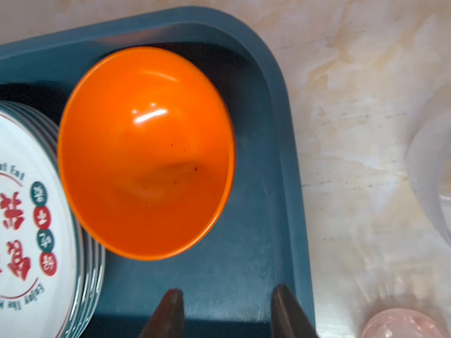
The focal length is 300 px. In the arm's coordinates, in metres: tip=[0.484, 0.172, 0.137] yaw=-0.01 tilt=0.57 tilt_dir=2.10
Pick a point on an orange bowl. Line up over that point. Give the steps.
Orange bowl: at (145, 155)
Going straight down, the gripper lands at: (276, 213)
Error right in the image ~ -0.081 m
Error up in the image ~ 0.038 m
Image right, in the arm's axes = (cos(yaw), sin(yaw)) = (cos(-0.01), sin(-0.01)) = (1.000, -0.010)
Image up, in the arm's axes = (-sin(yaw), cos(yaw)) = (0.010, 1.000)
Move = error right * image right + error up * image up = -0.081 * (1.000, -0.010) + 0.038 * (0.010, 1.000) = (-0.081, 0.039) m
Target = tip + move = (0.484, 0.172) + (-0.081, 0.039) = (0.403, 0.211) m
Length of the move = sqrt((-0.081)**2 + 0.039**2) = 0.090 m
Lined up already (within 0.02 m)? 0.090 >= 0.02, so no
